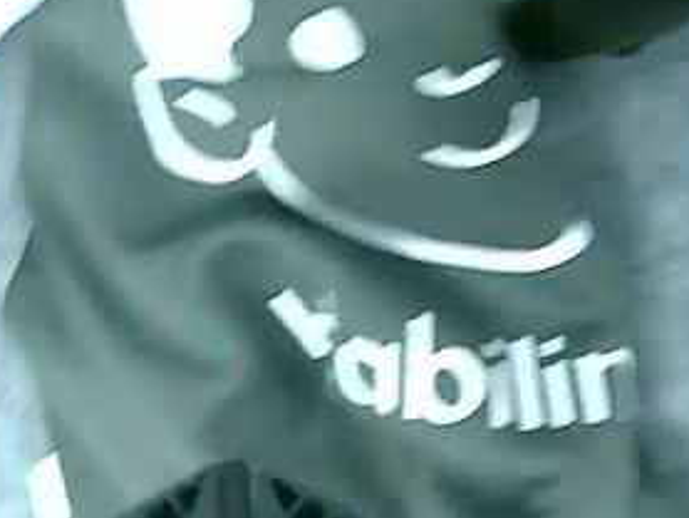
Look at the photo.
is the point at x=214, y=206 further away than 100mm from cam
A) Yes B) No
A
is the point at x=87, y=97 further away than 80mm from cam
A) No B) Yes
B
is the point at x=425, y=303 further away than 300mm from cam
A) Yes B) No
B
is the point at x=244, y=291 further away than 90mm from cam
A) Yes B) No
A
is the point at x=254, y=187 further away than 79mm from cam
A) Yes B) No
A
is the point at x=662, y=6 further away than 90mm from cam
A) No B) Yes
B
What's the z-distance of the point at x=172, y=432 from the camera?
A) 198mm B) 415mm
A
